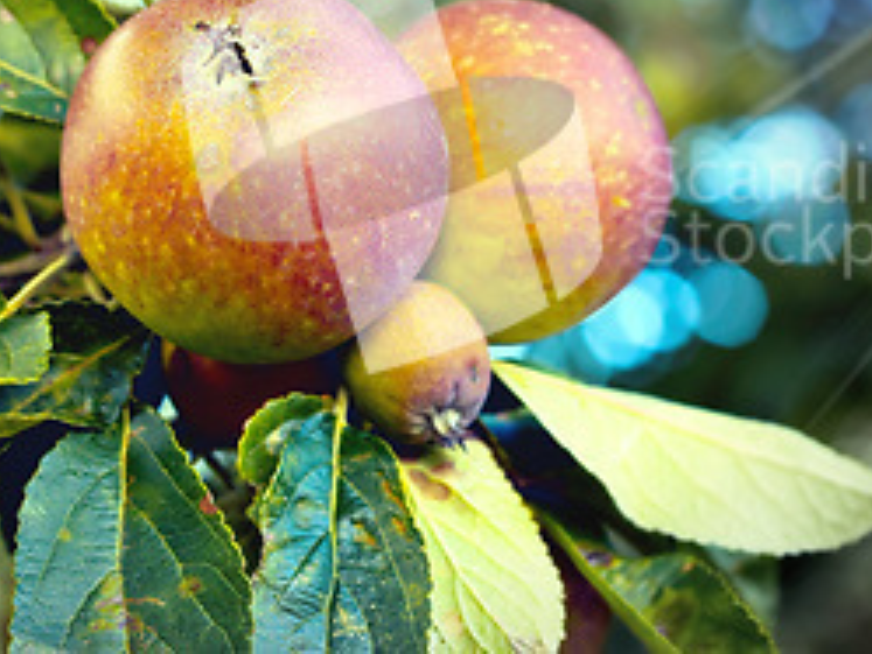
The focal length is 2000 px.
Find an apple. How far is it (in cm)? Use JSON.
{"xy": [253, 169], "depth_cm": 33.2}
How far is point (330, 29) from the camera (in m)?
0.34
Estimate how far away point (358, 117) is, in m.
0.34
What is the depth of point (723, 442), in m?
0.39
